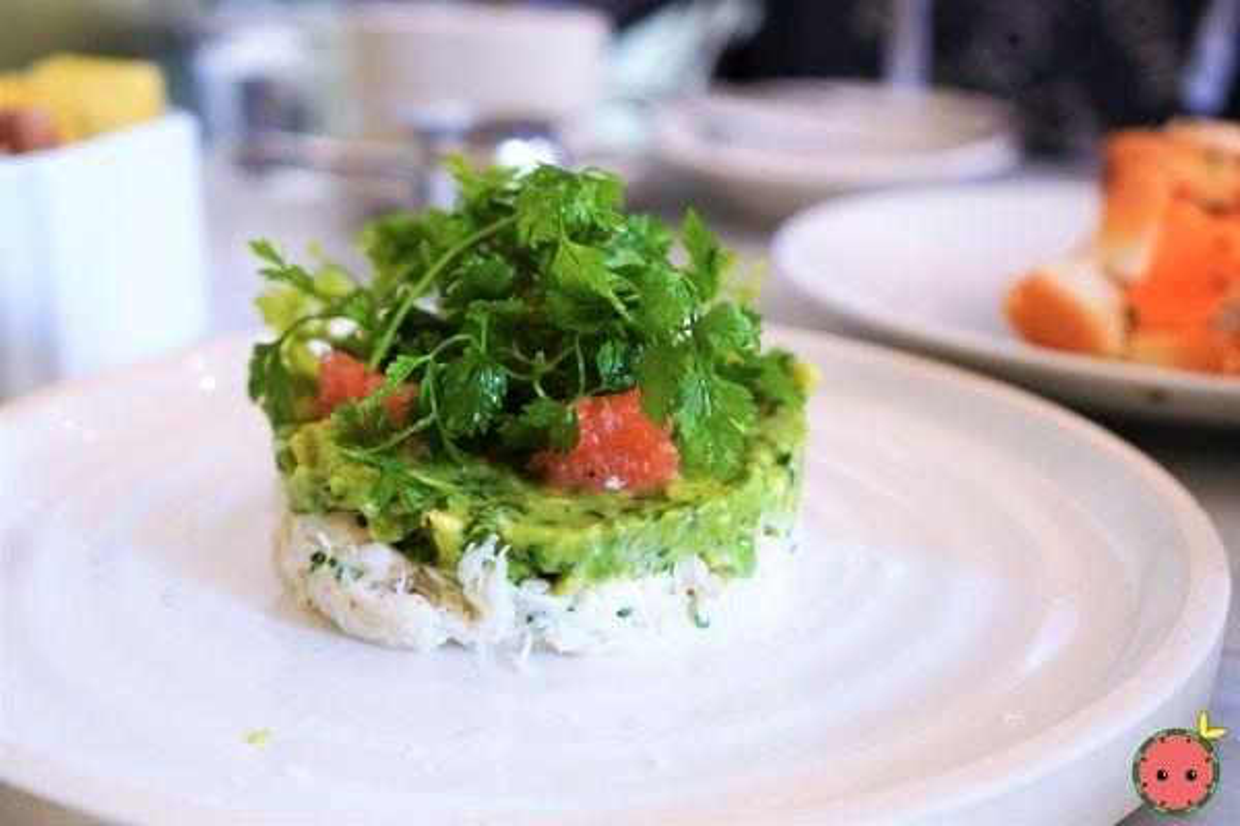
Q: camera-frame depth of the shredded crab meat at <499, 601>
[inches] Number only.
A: 14.1
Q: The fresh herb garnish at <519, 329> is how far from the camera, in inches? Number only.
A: 15.0
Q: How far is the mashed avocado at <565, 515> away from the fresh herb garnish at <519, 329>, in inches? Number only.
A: 1.6
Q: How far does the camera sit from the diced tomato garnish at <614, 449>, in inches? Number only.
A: 14.4
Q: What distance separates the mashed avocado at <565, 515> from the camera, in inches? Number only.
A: 14.1
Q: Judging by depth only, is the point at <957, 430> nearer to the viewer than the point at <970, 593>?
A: No
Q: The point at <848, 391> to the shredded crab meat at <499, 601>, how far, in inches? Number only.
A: 5.5
